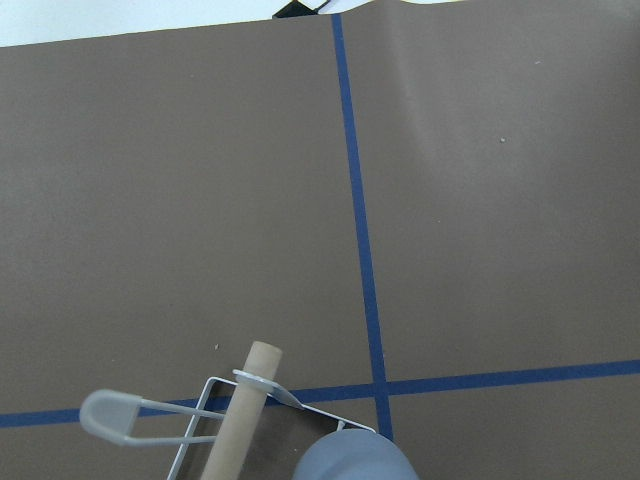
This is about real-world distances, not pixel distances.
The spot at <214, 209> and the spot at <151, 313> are 106 mm apart.
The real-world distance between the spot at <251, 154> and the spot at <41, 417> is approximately 279 mm.
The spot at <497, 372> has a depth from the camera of 355 mm.
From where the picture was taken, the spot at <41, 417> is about 358 mm away.
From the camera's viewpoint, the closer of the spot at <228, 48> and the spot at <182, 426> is the spot at <182, 426>.
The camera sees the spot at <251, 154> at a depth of 443 mm.
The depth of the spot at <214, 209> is 422 mm.
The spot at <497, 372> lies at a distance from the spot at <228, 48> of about 411 mm.
